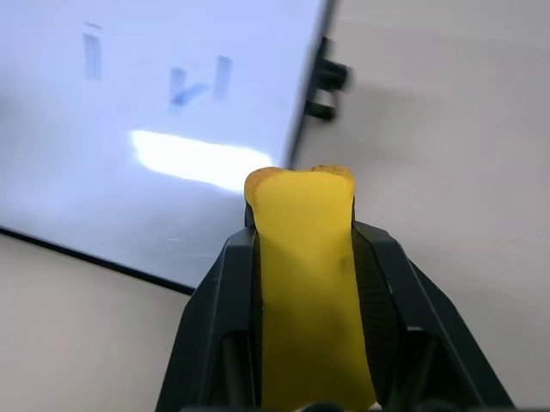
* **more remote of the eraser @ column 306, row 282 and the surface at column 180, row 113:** The surface at column 180, row 113.
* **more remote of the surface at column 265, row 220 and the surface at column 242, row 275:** The surface at column 265, row 220.
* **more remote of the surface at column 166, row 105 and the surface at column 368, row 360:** The surface at column 166, row 105.
